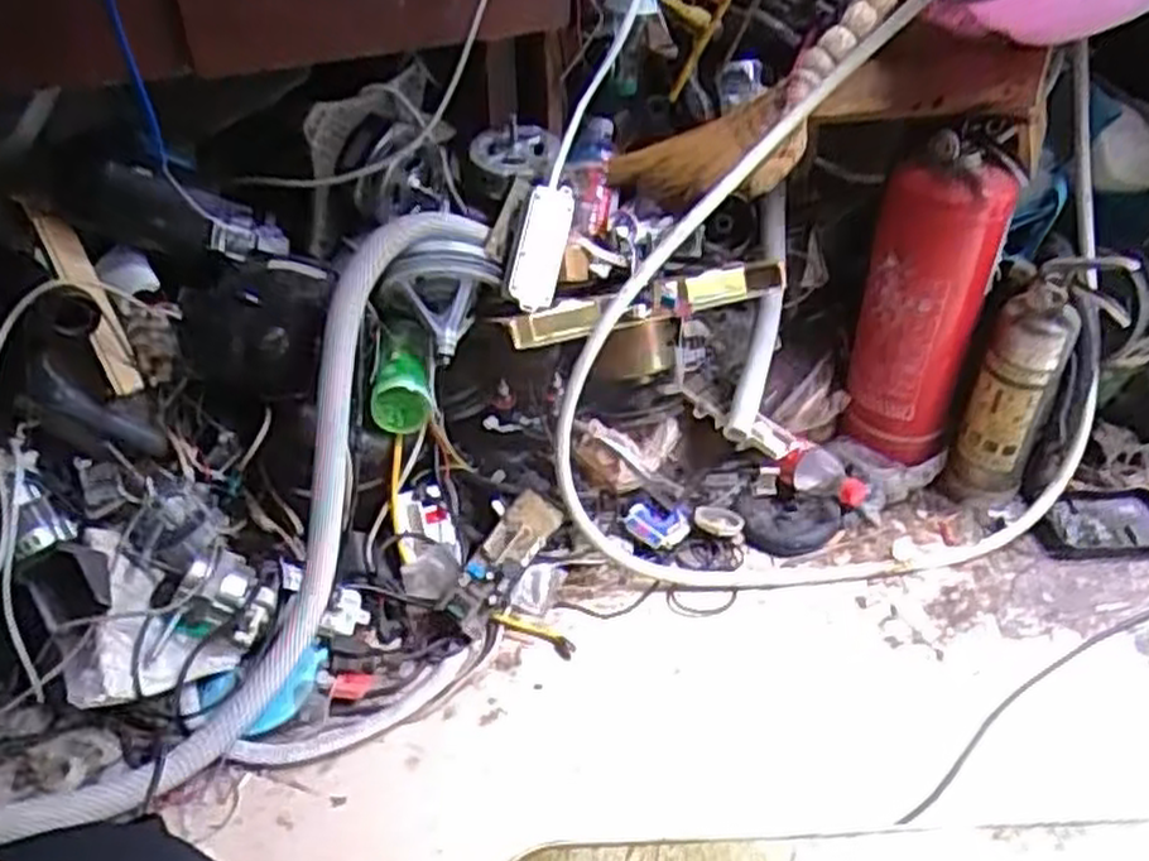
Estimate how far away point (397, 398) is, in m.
1.069
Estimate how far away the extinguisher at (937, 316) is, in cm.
122.9
